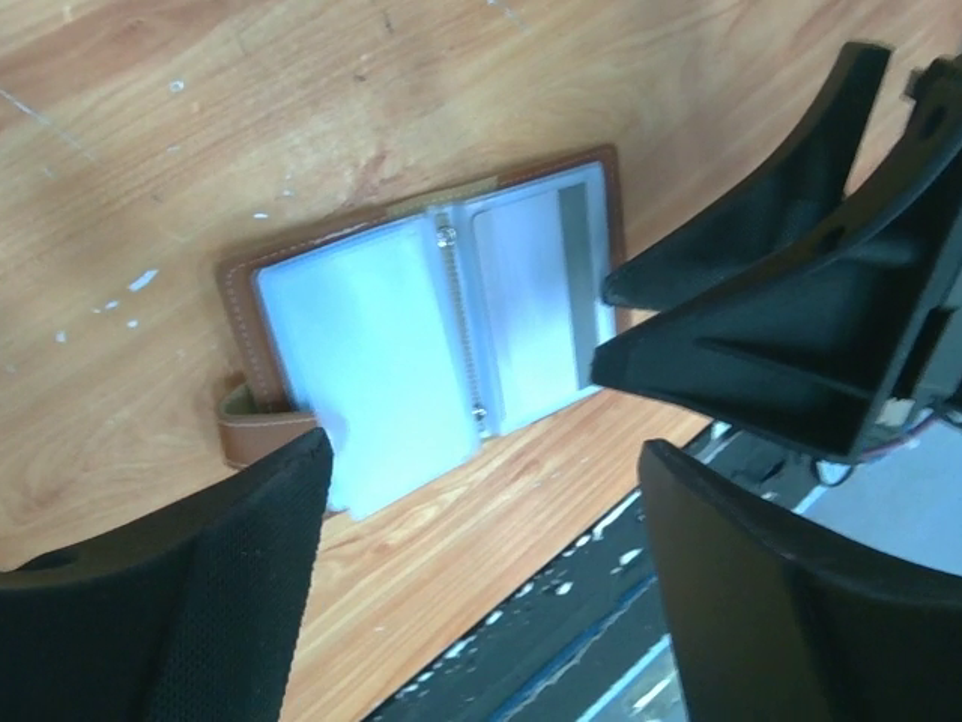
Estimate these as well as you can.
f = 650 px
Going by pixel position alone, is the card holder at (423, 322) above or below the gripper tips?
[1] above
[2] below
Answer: 1
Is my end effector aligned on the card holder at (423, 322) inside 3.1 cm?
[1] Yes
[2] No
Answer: 2
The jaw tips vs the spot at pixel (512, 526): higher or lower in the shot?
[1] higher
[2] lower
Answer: 1
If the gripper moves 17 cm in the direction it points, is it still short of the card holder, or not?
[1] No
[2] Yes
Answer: 1
